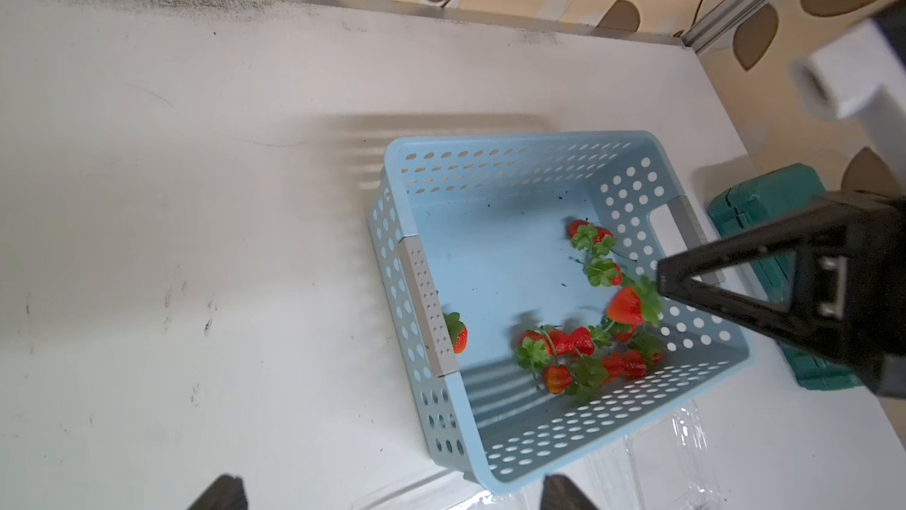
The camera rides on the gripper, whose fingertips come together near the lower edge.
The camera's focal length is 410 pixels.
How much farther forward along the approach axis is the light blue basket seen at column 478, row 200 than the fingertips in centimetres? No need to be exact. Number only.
31
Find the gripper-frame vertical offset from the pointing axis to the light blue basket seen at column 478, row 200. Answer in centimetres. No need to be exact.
down by 4
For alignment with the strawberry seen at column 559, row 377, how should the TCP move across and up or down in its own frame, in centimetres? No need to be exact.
right by 14, down by 15
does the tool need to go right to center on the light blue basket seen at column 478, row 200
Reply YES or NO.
YES
